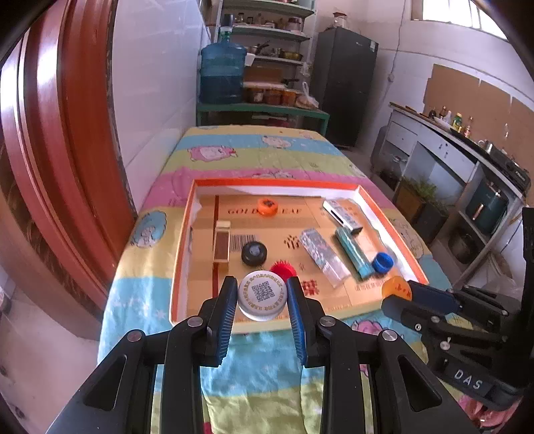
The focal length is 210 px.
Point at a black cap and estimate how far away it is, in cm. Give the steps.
Pixel: (253, 252)
Opposite edges: (241, 253), (266, 253)
Size in pixels = 266 - 241 = 25 px
Physical size ≈ 2.9 cm
Depth = focal length × physical size / size in pixels = 210 × 2.9 / 25 = 24.4 cm
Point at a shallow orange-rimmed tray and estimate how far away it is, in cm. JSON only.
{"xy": [214, 199], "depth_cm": 32.7}
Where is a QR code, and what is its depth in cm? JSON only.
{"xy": [262, 291], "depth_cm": 11.7}
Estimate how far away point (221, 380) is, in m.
0.142
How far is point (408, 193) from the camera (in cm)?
119.2
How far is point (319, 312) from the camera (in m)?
0.088
